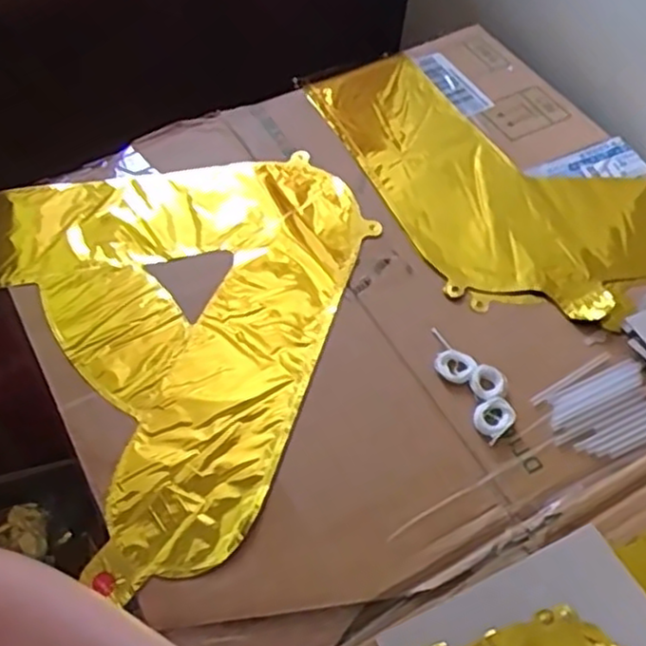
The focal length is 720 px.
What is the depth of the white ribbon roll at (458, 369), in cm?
54.7
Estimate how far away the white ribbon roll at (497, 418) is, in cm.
51.9
